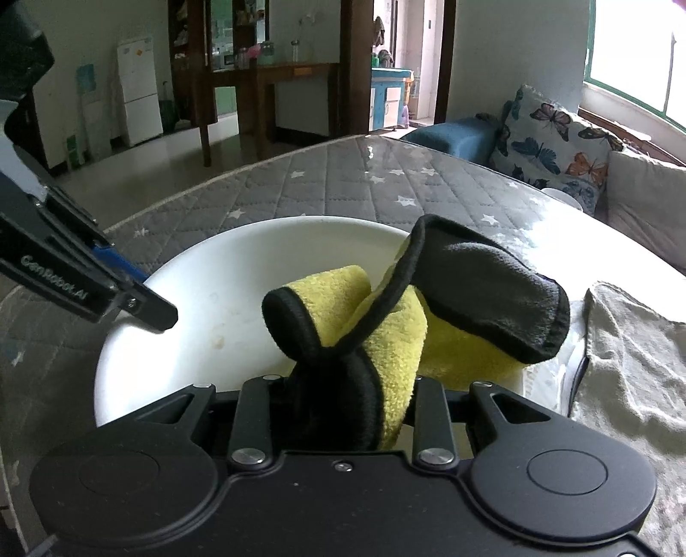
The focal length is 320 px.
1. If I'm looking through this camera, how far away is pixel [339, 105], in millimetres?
Close to 2036 mm.
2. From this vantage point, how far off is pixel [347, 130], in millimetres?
2167 mm from the camera.
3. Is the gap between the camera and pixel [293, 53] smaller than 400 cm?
yes
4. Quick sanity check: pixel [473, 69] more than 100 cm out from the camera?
yes
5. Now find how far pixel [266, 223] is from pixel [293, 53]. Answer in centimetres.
I get 231.1 cm.
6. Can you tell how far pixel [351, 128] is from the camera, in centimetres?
216.2 cm.
